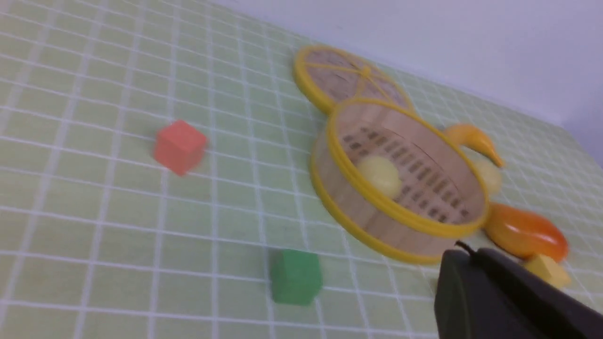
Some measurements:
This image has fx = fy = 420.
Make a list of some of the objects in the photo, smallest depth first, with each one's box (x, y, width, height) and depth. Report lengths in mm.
1. green block: [270, 250, 53, 56], 365 mm
2. red block: [154, 120, 52, 56], 410 mm
3. cream colored ball: [357, 156, 45, 43], 482 mm
4. yellow block: [523, 254, 48, 35], 547 mm
5. orange toy vegetable: [485, 202, 84, 60], 561 mm
6. round wooden box: [310, 98, 179, 165], 565 mm
7. cream colored ball: [473, 159, 29, 37], 662 mm
8. round wooden lid: [294, 46, 121, 68], 673 mm
9. orange curved toy: [443, 123, 62, 45], 738 mm

